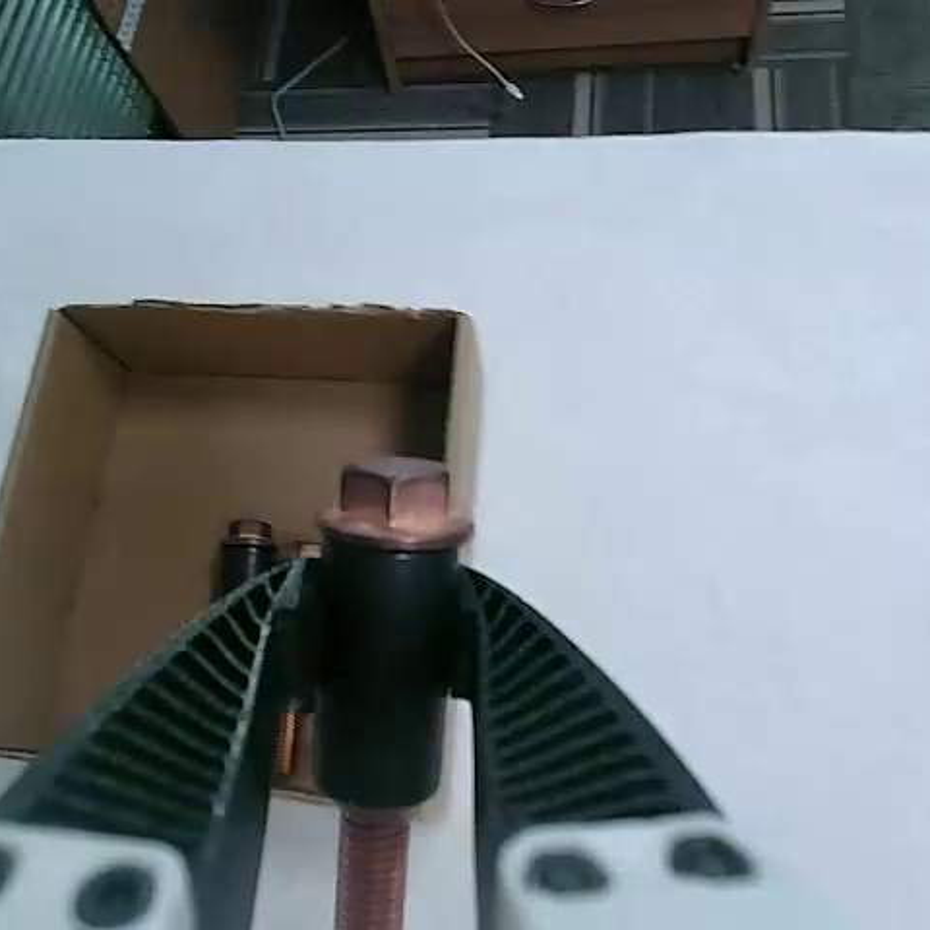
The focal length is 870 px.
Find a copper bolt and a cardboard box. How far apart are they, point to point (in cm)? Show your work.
Copper bolt: at (371, 872), depth ≈ 13.5 cm
Cardboard box: at (177, 417), depth ≈ 34.2 cm
Gap in the image plane ≈ 11.8 cm
Depth gap = 34.2 − 13.5 = 20.7 cm
Total distance = √(gap in the image plane² + depth gap²) = √(11.8² + 20.7²) = 23.8 cm
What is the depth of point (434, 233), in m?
0.355
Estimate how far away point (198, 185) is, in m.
0.383
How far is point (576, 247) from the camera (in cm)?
34.4
